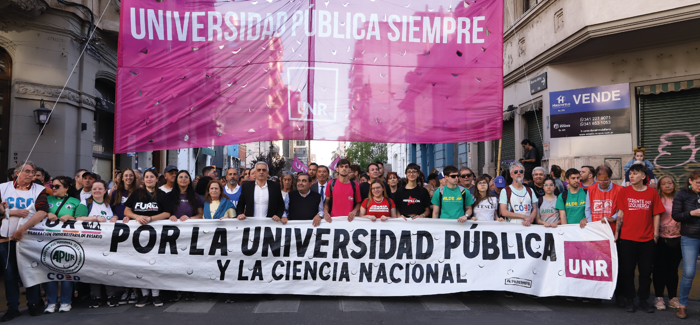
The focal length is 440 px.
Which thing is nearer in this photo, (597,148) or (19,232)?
(19,232)

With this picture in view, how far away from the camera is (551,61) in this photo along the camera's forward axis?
1111cm

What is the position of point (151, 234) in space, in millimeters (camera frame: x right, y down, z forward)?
(-2562, 931, 5734)

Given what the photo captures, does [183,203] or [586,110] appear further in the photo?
[586,110]

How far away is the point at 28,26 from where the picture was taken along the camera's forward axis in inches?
431

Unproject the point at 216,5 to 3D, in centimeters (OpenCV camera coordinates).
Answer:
(-188, -222, 625)

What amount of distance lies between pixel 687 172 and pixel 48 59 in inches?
601

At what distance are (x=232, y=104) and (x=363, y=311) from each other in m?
3.24

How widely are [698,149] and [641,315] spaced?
6.16 m

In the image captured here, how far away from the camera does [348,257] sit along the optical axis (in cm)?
580

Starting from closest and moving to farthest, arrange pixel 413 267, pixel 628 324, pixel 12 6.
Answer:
pixel 628 324, pixel 413 267, pixel 12 6

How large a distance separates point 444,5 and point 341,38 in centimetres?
155

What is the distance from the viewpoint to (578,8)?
9.57 metres

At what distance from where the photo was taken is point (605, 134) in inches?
410

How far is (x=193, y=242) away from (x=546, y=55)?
9508mm

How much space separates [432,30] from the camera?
638 cm

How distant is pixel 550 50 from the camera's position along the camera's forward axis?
10844 millimetres

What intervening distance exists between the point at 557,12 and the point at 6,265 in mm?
11416

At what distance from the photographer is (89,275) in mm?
5559

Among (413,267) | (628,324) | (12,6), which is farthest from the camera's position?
(12,6)

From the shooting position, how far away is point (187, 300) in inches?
227

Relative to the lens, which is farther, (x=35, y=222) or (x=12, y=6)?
(x=12, y=6)

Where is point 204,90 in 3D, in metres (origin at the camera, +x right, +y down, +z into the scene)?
(-2.00, -1.00, 6.11)
